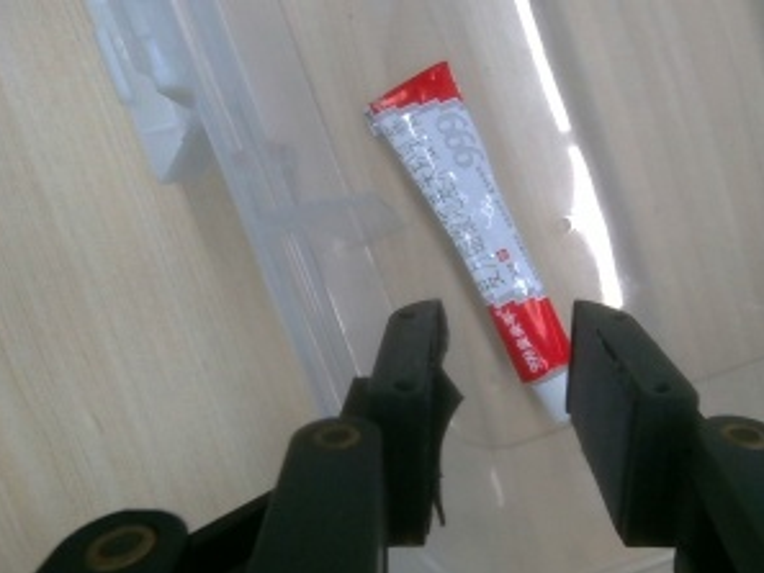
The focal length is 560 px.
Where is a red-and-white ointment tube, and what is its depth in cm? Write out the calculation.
Position in the image: (420, 114)
Edge pixels: (404, 82), (555, 417)
Apparent span = sqrt((555 - 404)^2 + (417 - 82)^2) = 367 px
True span ≈ 13.2 cm
Distance = focal length * true span / apparent span = 560 * 13.2 / 367 = 20.1 cm
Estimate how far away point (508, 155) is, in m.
0.20
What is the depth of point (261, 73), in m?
0.20
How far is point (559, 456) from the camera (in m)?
0.22
